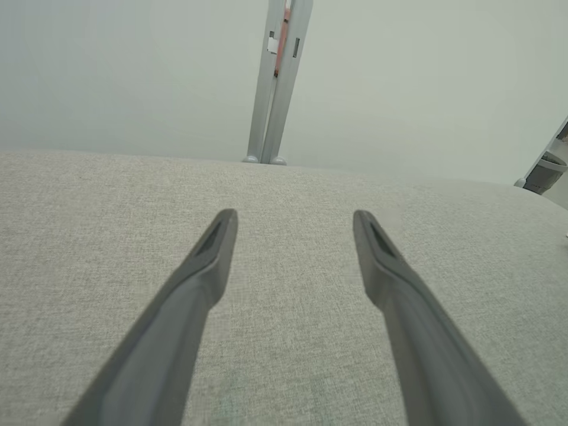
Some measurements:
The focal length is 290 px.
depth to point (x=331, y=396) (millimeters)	164
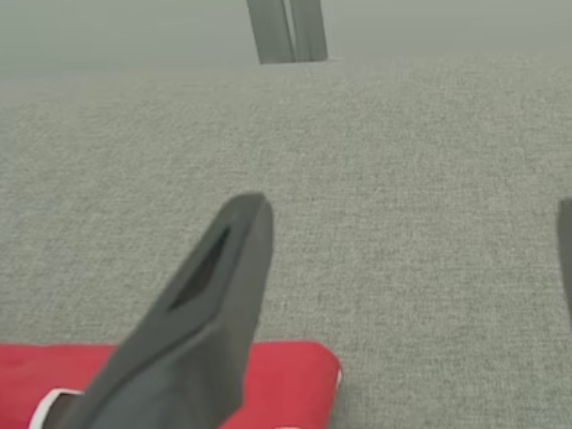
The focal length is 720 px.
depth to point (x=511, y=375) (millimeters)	229
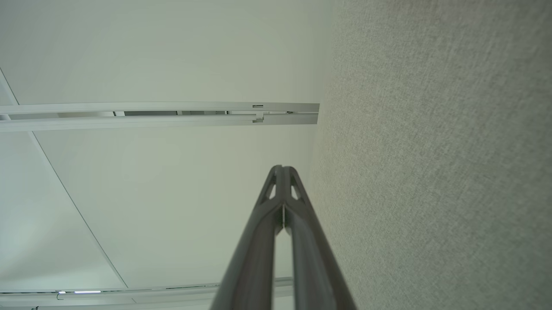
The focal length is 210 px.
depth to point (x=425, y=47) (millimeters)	145
